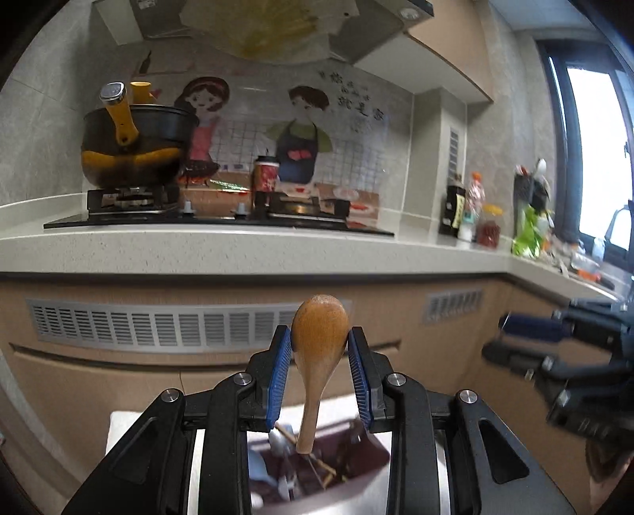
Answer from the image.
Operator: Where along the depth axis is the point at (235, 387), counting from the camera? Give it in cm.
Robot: 7.5 centimetres
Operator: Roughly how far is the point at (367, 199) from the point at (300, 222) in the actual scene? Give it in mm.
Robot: 551 millimetres
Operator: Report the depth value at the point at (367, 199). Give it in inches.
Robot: 39.2 inches
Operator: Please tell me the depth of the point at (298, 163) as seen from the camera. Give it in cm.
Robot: 84.0 centimetres
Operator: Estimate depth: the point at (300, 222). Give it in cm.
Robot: 54.2 centimetres
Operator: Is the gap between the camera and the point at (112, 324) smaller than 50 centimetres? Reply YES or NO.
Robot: YES
